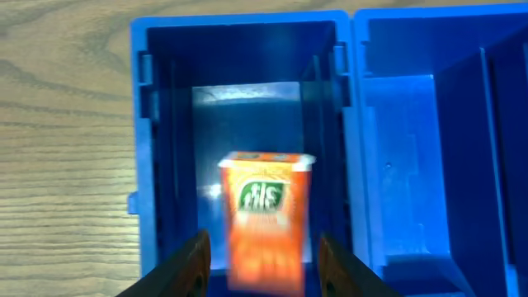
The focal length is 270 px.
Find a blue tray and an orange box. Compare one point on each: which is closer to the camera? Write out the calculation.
Blue tray: pixel (248, 25), depth ≈ 12.2 cm
Orange box: pixel (266, 215), depth ≈ 14.5 cm
Compare the depths: 12.2 < 14.5
Answer: blue tray
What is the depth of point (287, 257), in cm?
14.6
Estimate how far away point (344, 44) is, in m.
0.120
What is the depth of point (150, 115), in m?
0.122
